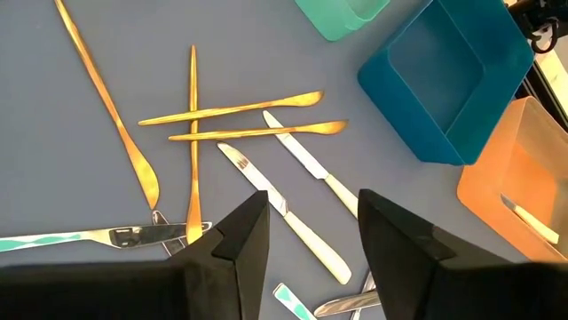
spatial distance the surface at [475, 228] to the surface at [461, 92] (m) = 0.219
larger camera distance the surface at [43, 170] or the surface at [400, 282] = surface at [43, 170]
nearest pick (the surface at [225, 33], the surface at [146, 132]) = surface at [146, 132]
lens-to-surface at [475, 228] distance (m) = 0.446
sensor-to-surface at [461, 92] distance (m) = 0.471
